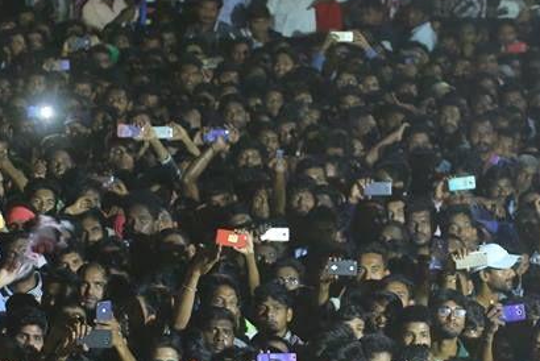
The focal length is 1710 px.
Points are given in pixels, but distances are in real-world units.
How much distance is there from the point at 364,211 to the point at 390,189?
249mm

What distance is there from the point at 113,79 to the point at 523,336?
4305mm

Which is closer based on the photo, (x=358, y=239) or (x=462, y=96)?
(x=358, y=239)

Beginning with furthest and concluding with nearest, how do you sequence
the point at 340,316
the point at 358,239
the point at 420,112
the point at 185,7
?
the point at 185,7, the point at 420,112, the point at 358,239, the point at 340,316

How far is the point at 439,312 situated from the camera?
819 cm

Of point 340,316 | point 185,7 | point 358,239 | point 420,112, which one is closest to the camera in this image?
point 340,316

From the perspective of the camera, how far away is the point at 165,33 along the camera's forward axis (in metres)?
12.7

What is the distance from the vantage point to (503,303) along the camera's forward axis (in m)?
8.65

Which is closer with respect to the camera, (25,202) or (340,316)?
(340,316)

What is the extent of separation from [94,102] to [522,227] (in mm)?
3034

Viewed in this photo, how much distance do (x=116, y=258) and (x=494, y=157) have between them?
10.7 feet

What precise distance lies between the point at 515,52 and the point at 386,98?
70.5 inches

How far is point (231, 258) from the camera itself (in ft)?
28.8

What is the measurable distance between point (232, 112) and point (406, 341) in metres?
3.53

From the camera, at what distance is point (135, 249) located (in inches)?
358

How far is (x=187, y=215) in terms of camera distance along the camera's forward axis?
9761mm

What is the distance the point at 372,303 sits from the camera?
321 inches

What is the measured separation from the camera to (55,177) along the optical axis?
33.2 feet

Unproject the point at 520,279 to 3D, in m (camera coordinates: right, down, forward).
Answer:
(1.34, 0.53, 9.09)

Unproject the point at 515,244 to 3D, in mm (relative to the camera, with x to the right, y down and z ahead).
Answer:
(1432, 372, 9933)

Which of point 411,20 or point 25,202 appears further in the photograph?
point 411,20

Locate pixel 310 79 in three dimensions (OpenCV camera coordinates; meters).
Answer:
(0.28, -0.70, 11.84)

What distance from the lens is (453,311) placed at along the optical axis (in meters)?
8.20
